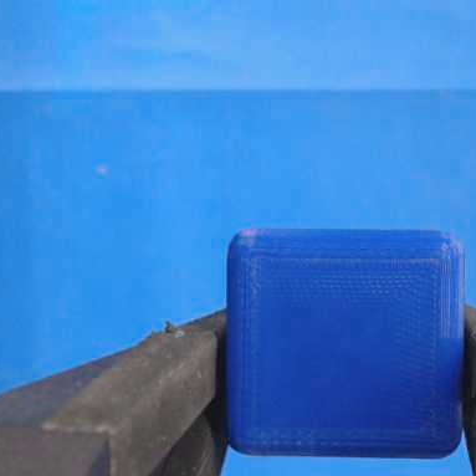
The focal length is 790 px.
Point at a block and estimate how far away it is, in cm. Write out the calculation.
Location: (346, 317)
Opposite edges: (228, 342), (462, 344)
Apparent span = sqrt((462 - 228)^2 + (344 - 342)^2) = 234 px
True span: about 4.0 cm
Depth = focal length * true span / apparent span = 790 * 4.0 / 234 = 13.5 cm
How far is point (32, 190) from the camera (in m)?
0.38
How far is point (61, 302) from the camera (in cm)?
37.9
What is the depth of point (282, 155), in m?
0.38
